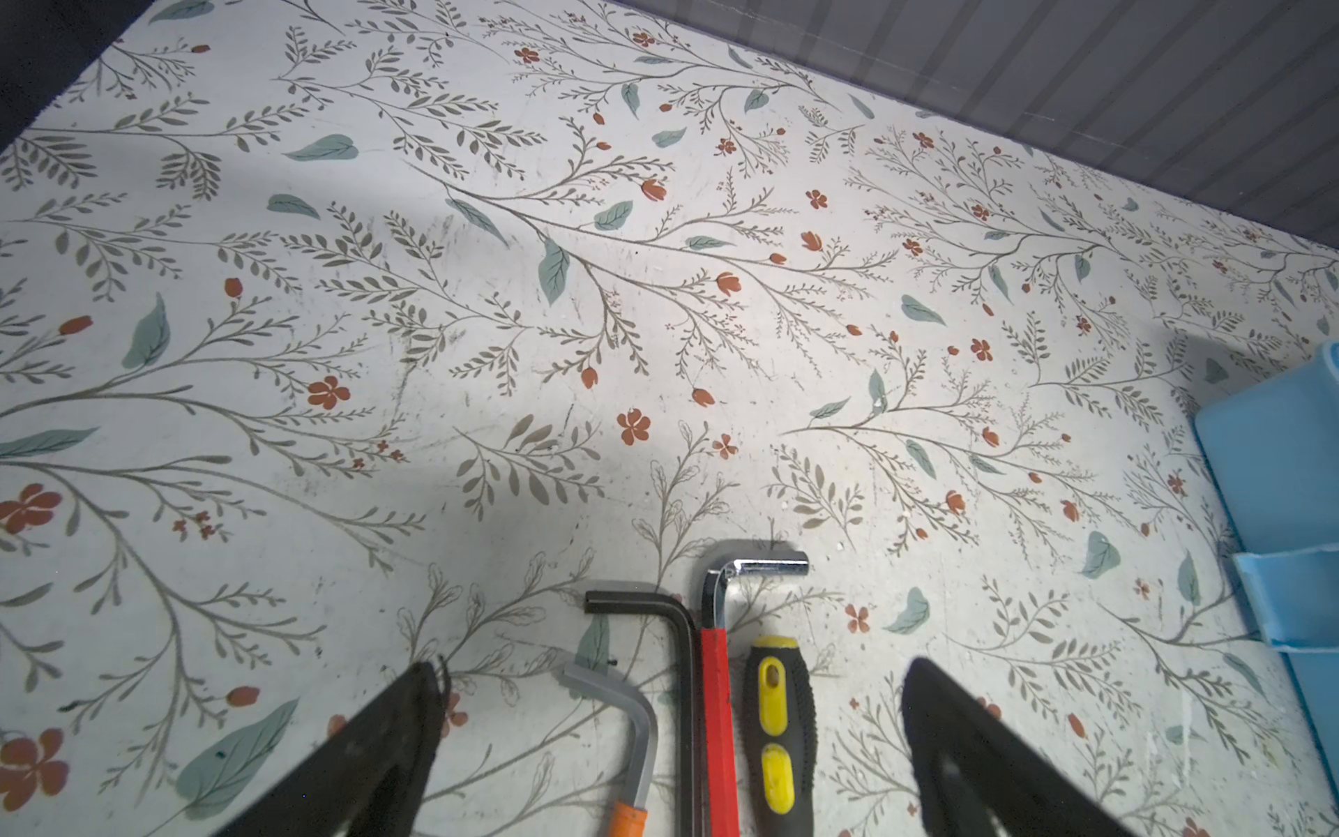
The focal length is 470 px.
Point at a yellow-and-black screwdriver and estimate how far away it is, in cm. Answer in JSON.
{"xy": [778, 722], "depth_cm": 16.6}
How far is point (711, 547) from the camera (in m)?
0.209
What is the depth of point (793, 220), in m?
0.311
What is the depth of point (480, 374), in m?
0.215
